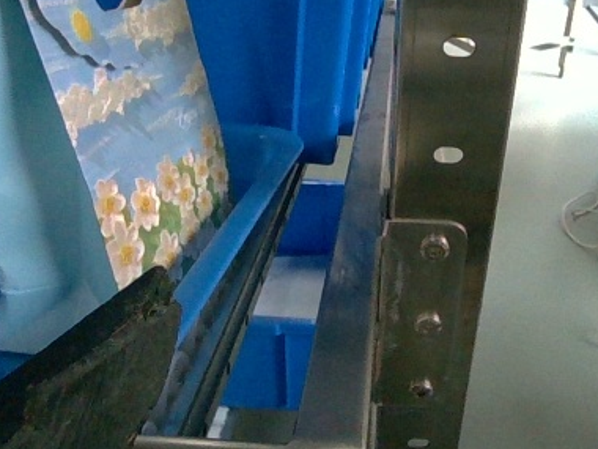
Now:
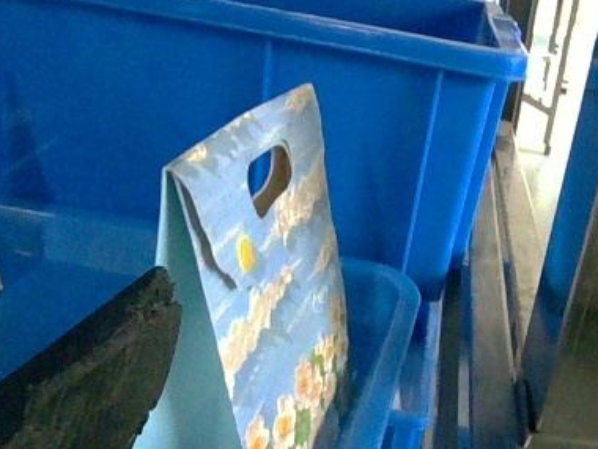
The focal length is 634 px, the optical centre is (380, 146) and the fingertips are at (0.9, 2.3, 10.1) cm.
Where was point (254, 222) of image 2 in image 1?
[93, 7]
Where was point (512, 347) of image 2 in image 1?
[384, 174]
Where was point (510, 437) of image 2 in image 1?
[372, 230]
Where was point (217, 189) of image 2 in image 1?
out of view
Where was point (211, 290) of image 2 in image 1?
[44, 45]
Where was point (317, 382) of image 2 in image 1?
[187, 188]
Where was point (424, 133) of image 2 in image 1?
out of view
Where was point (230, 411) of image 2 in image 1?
[76, 161]
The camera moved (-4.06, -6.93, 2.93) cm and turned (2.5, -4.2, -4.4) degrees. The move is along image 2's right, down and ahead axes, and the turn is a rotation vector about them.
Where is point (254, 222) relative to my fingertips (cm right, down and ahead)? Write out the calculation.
In image 1: (93, 7)
Lens distortion: small
Without the rotation = (93, 7) rotated by (-2.5, 4.2, 4.4) degrees = (159, 20)
Parallax in y = 20 - 222 = -202 px
Pixels from centre = 20 - 146 = -126 px
Depth = (focal length · move down - pixels from centre · move ahead) / parallax = (634 · (-6.93) - (-126) · 2.93) / (-202) = (-4393.62 - (-369.18)) / (-202) = -4024.44 / (-202) = 19.9 cm
Right of the camera = (x - centre x) · depth / focal length = (254 - 380) · 19.9 / 634 = -4.0 cm
Down from the camera = (y - centre y) · depth / focal length = (222 - 146) · 19.9 / 634 = 2.4 cm
From the fingertips = (right, down, depth) - fingertips = (-4.0, 2.4, 19.9) - (0.9, 2.3, 10.1) = (-4.9, 0.1, 9.8) cm
Between the fingers? no
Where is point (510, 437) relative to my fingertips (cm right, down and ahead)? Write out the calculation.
In image 1: (372, 230)
Lens distortion: small
Without the rotation = (372, 230) rotated by (-2.5, 4.2, 4.4) degrees = (411, 259)
Parallax in y = 259 - 437 = -178 px
Pixels from centre = 259 - 146 = 113 px
Depth = (focal length · move down - pixels from centre · move ahead) / parallax = (634 · (-6.93) - 113 · 2.93) / (-178) = (-4393.62 - 331.09) / (-178) = -4724.71 / (-178) = 26.5 cm
Right of the camera = (x - centre x) · depth / focal length = (510 - 380) · 26.5 / 634 = 5.4 cm
Down from the camera = (y - centre y) · depth / focal length = (437 - 146) · 26.5 / 634 = 12.2 cm
From the fingertips = (right, down, depth) - fingertips = (5.4, 12.2, 26.5) - (0.9, 2.3, 10.1) = (4.5, 9.9, 16.4) cm
Between the fingers? no
